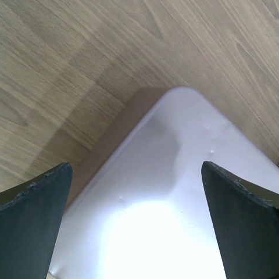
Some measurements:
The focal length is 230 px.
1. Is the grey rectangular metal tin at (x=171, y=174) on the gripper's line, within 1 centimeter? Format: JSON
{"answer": false}
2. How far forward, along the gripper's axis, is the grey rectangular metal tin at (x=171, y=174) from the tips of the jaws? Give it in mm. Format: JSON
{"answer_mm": 9}
